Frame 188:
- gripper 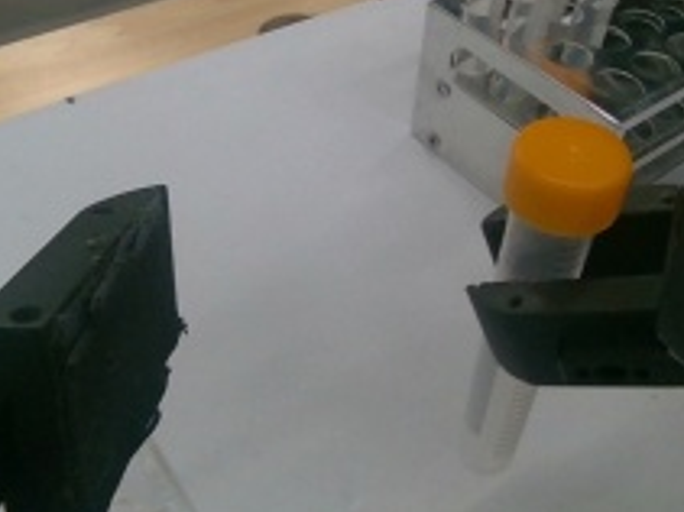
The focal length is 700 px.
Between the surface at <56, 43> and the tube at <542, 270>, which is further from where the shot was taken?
The surface at <56, 43>.
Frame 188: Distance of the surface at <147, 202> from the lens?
9.3 cm.
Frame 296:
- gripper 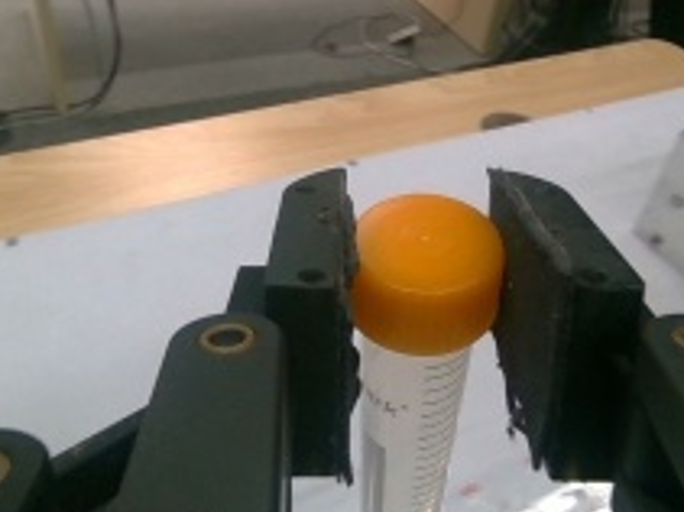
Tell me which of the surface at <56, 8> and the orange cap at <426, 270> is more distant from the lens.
The surface at <56, 8>.
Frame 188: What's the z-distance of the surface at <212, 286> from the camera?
28.0 cm.
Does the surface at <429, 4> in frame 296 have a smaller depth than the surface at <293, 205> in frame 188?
No.
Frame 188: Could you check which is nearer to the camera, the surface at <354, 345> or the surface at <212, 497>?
The surface at <212, 497>.
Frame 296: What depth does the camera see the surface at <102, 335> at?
32.3 cm.
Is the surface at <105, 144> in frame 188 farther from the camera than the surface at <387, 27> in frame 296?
No.
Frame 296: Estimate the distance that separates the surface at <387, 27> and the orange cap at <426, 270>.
213.3 cm.
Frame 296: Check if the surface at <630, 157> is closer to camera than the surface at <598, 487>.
No.
